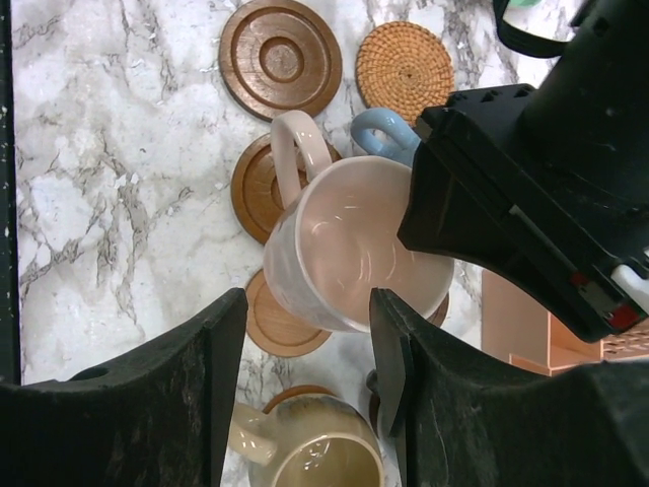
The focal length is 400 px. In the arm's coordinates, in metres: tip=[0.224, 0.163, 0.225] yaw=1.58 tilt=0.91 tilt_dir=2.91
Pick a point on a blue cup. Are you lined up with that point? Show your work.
Blue cup: at (400, 149)
Spot straight below the gripper: (277, 280)
Offset right in the image ≈ 0.115 m
Offset up in the image ≈ 0.093 m
Image right, in the arm's axes = (cos(yaw), sin(yaw)) = (cos(1.58), sin(1.58)) = (-0.009, 1.000)
Image up, in the arm's axes = (-sin(yaw), cos(yaw)) = (-1.000, -0.009)
Move = offset right × image right + offset up × image up = 0.115 × (-0.009, 1.000) + 0.093 × (-1.000, -0.009) = (-0.094, 0.114) m
Target = tip + move = (0.224, 0.163) + (-0.094, 0.114) = (0.130, 0.277) m
Distance to move = √((-0.094)² + 0.114²) = 0.148 m
Lined up (within 0.02 m)? 0.148 ≥ 0.02, so no
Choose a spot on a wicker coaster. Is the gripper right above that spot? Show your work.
Wicker coaster: at (404, 66)
Spot straight below the gripper: (277, 280)
Offset right in the image ≈ 0.155 m
Offset up in the image ≈ 0.193 m
Image right, in the arm's axes = (cos(yaw), sin(yaw)) = (cos(1.58), sin(1.58)) = (-0.009, 1.000)
Image up, in the arm's axes = (-sin(yaw), cos(yaw)) = (-1.000, -0.009)
Move = offset right × image right + offset up × image up = 0.155 × (-0.009, 1.000) + 0.193 × (-1.000, -0.009) = (-0.194, 0.153) m
Target = tip + move = (0.224, 0.163) + (-0.194, 0.153) = (0.030, 0.316) m
Distance to move = √((-0.194)² + 0.153²) = 0.247 m
Lined up (within 0.02 m)? 0.247 ≥ 0.02, so no
